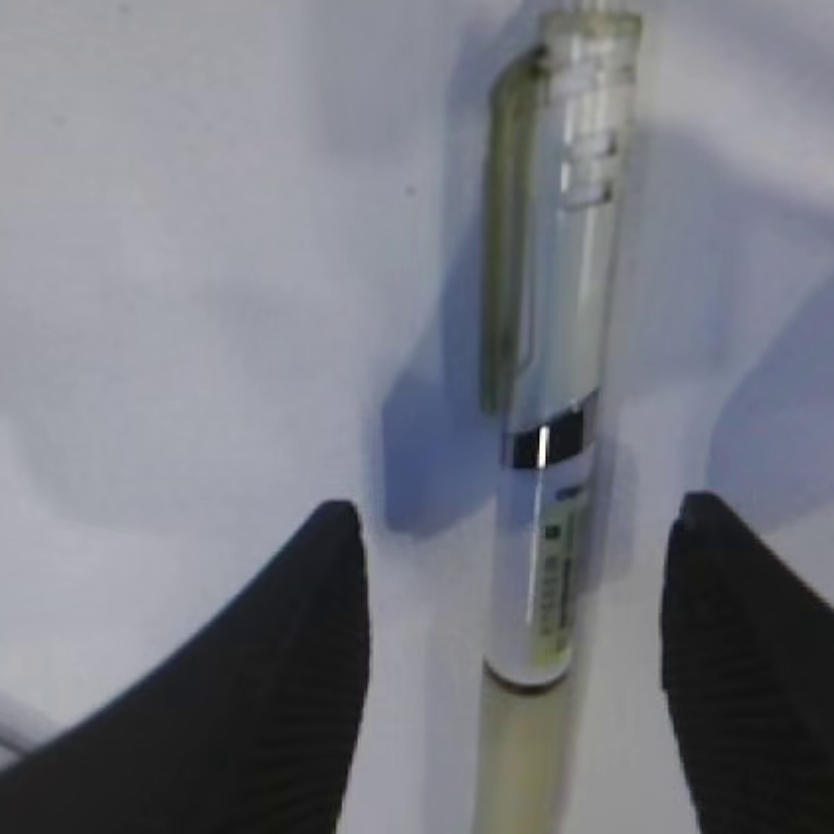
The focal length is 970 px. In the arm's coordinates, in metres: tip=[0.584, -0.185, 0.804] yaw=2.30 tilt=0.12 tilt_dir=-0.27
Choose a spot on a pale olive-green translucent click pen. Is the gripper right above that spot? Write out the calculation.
Pale olive-green translucent click pen: at (554, 382)
Spot straight below the gripper: (508, 525)
Offset right in the picture ≈ 0.005 m
Offset up in the picture ≈ 0.019 m
Picture right, in the arm's axes = (cos(yaw), sin(yaw)) = (cos(2.30), sin(2.30)) = (-0.666, 0.746)
Picture up, in the arm's axes = (-sin(yaw), cos(yaw)) = (-0.746, -0.666)
Move = offset right * picture right + offset up * picture up = 0.005 * (-0.666, 0.746) + 0.019 * (-0.746, -0.666) = (-0.018, -0.009) m
Target = tip + move = (0.584, -0.185) + (-0.018, -0.009) = (0.566, -0.194) m
Distance to move = sqrt((-0.018)^2 + (-0.009)^2) = 0.02012 m
Lined up (within 0.02 m)? 0.02012 >= 0.02, so no
